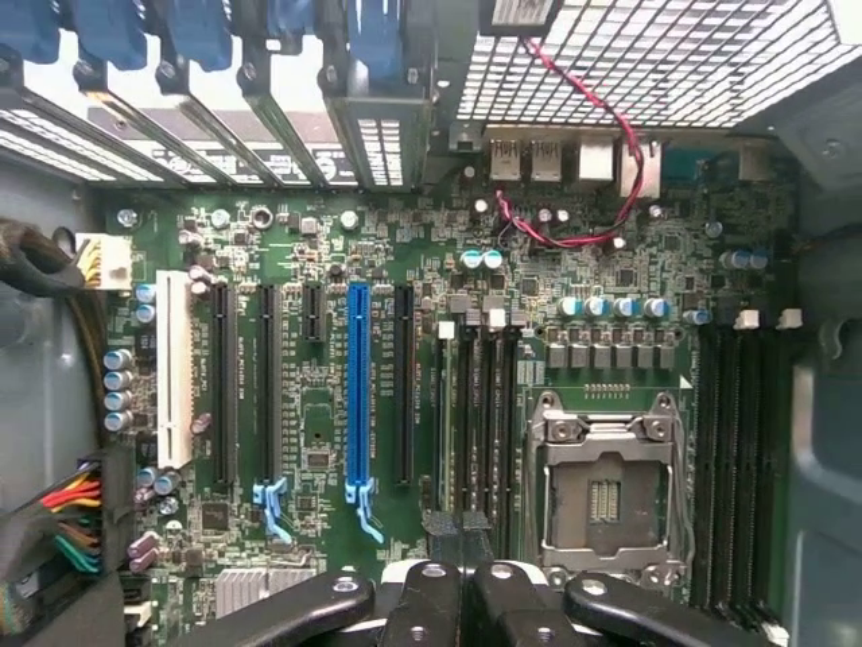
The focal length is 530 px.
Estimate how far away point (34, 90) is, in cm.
13.5
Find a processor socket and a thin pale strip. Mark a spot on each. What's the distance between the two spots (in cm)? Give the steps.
Processor socket: pixel (604, 491), depth ≈ 25.0 cm
Thin pale strip: pixel (447, 403), depth ≈ 23.1 cm
Gap across the image ≈ 8.7 cm
Depth gap = 25.0 − 23.1 = 1.9 cm
Distance = √(gap across the image² + depth gap²) = √(8.7² + 1.9²) = 8.9 cm
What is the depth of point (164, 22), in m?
0.12
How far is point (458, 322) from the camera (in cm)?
24.6
